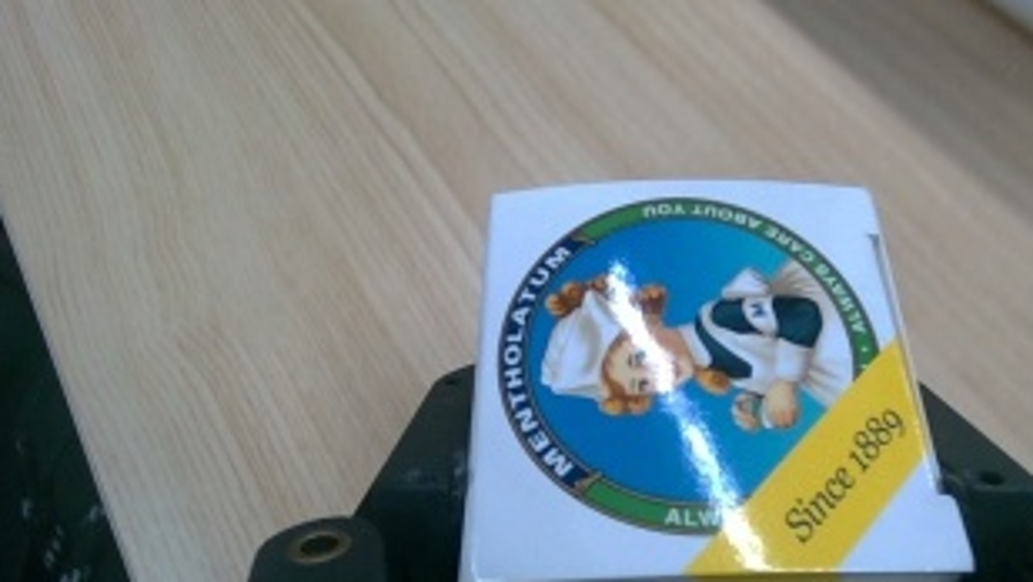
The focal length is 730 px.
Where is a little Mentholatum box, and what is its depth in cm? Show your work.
Position in the image: (703, 500)
Edge pixels: (473, 429), (924, 429)
Size in pixels = 924 - 473 = 451 px
True size: about 4.2 cm
Distance = focal length * true size / size in pixels = 730 * 4.2 / 451 = 6.8 cm
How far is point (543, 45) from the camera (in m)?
0.197
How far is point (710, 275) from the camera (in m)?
0.074
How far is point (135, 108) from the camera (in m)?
0.183
